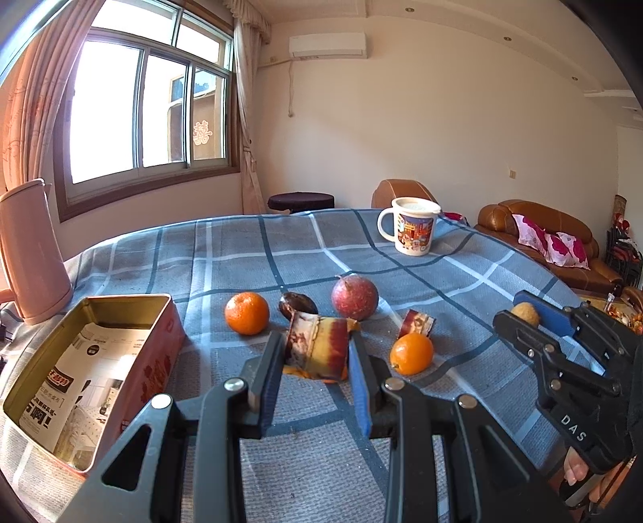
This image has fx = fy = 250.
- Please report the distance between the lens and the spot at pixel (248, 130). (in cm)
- Approximately 205 centimeters.
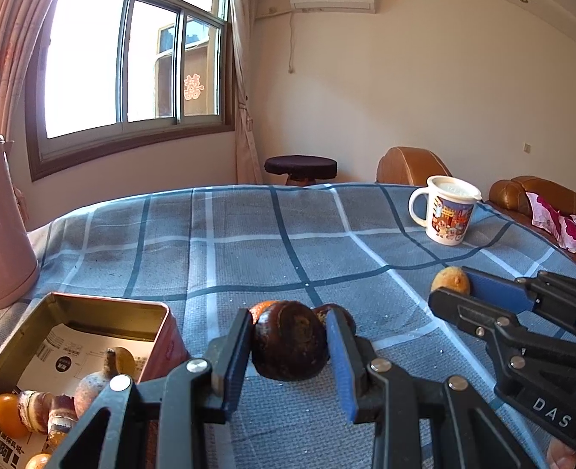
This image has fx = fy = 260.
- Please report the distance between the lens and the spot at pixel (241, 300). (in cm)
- Approximately 25 centimeters.
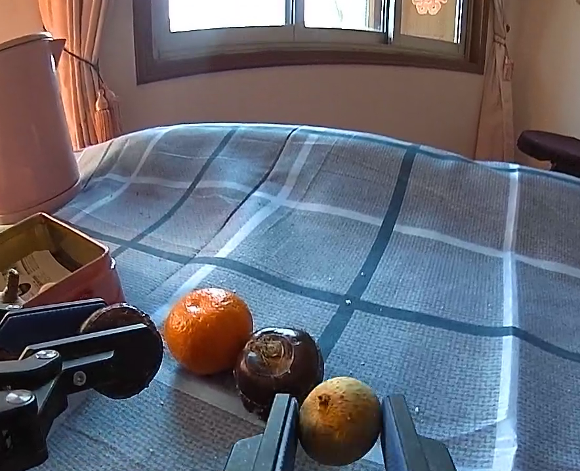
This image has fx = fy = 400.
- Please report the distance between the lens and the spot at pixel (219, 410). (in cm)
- Approximately 18 centimeters.
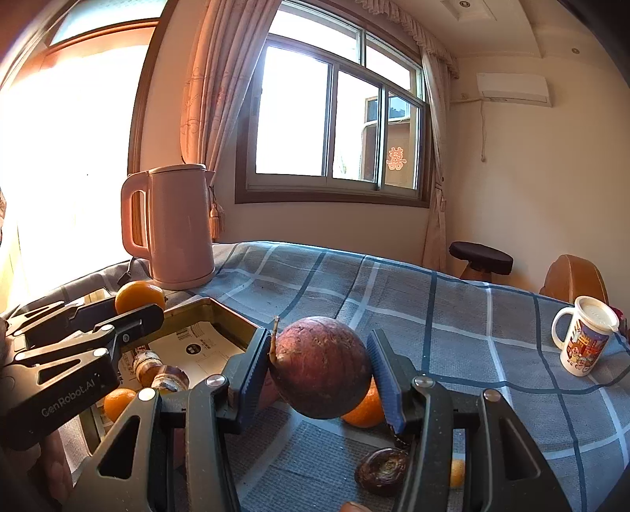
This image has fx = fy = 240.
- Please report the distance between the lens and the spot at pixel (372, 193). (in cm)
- Approximately 168 centimeters.
